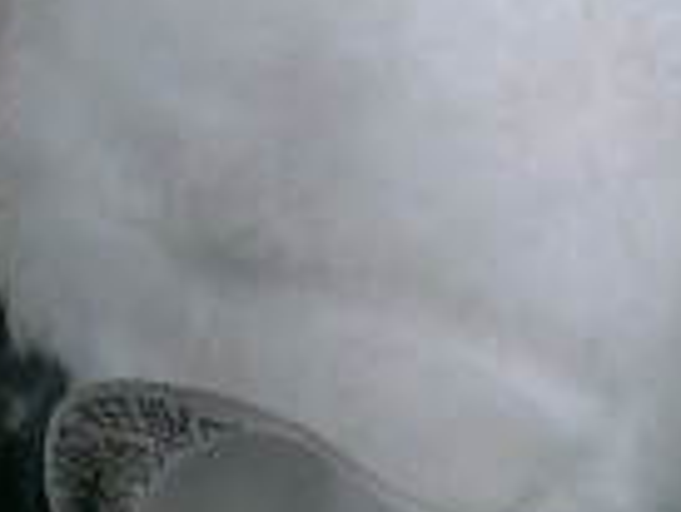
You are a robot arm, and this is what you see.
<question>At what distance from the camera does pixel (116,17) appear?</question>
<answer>0.092 m.</answer>
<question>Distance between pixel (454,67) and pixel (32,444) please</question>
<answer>0.043 m.</answer>
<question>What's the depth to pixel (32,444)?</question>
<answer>0.074 m.</answer>
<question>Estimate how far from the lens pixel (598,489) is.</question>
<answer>0.079 m.</answer>
